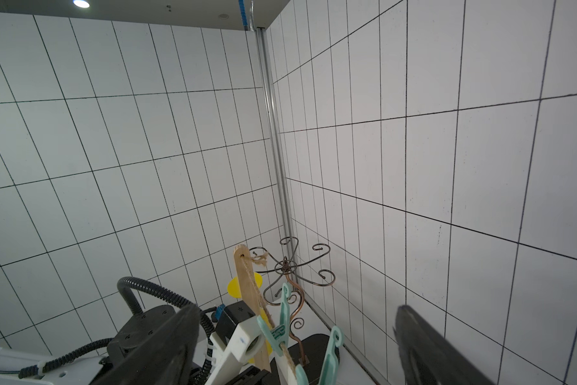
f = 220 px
sideways and up-down gripper shift to the teal clothespin at (276, 336) ... left: 0.022 meters and down: 0.131 meters
TCP approach offset of the teal clothespin at (276, 336) ... 0.073 meters
